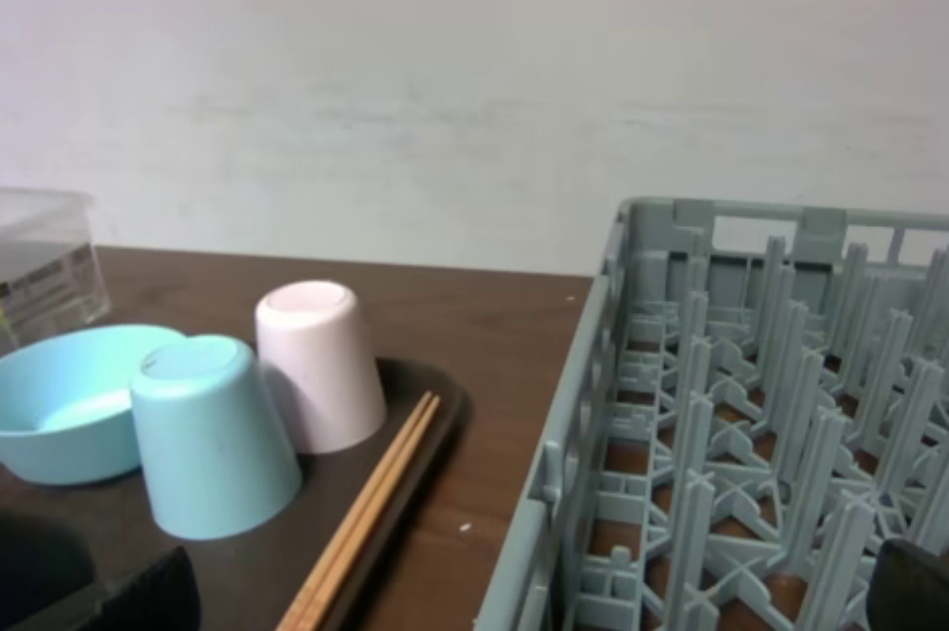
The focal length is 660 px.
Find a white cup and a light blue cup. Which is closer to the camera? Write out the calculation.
White cup: pixel (314, 344), depth ≈ 35.7 cm
Light blue cup: pixel (221, 468), depth ≈ 31.2 cm
Comparison: 31.2 < 35.7
Answer: light blue cup
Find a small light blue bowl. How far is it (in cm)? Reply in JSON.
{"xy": [41, 405], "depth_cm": 40.4}
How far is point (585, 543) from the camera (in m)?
0.30
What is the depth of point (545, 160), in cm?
57.6
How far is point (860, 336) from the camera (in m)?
0.47
